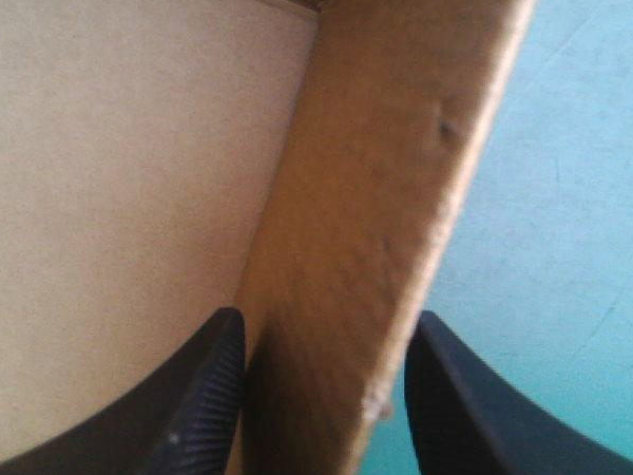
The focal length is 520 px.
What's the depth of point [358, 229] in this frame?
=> 96 millimetres
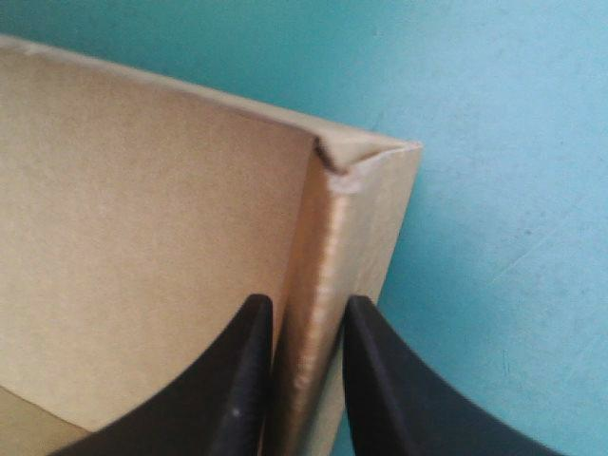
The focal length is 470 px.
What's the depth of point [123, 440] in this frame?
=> 61 millimetres
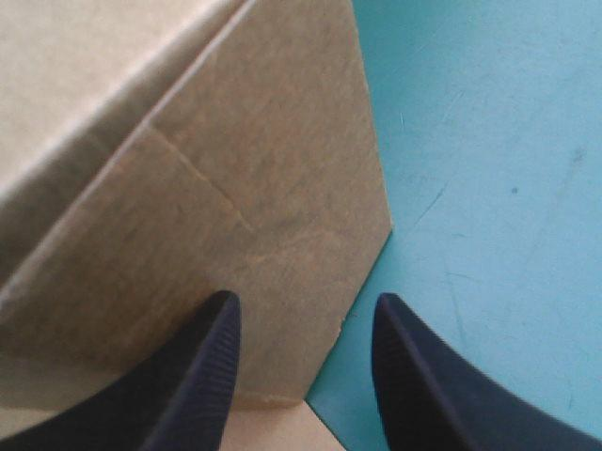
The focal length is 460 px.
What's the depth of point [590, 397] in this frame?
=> 205 millimetres
